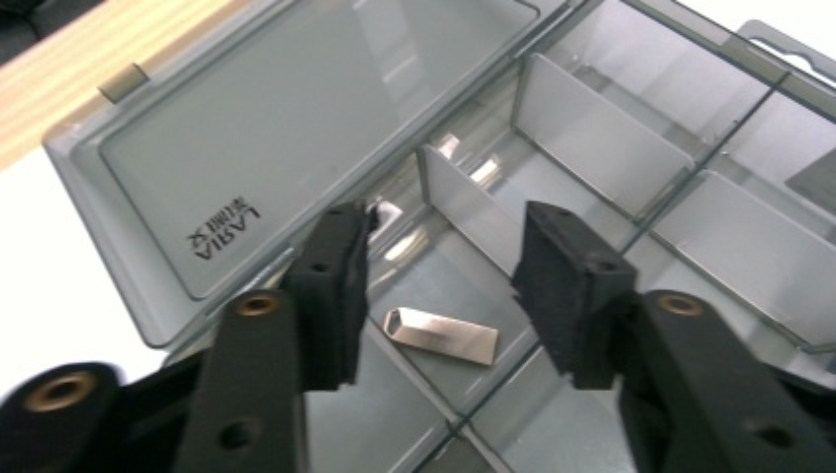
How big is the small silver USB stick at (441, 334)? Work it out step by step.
Physical span ~ 3.9 cm
Opposite edges: (385, 321), (496, 348)
Span in pixels = sqrt((496 - 385)**2 + (348 - 321)**2) = 114 px
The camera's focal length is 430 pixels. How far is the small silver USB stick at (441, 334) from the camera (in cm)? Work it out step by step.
Distance = focal length * physical span / span in pixels = 430 * 3.9 / 114 = 14.7 cm
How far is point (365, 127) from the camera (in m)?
0.175
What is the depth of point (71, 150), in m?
0.182
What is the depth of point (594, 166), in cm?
15.2
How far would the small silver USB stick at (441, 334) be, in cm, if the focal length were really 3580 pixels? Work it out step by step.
Distance = focal length * physical span / span in pixels = 3580 * 3.9 / 114 = 122.5 cm
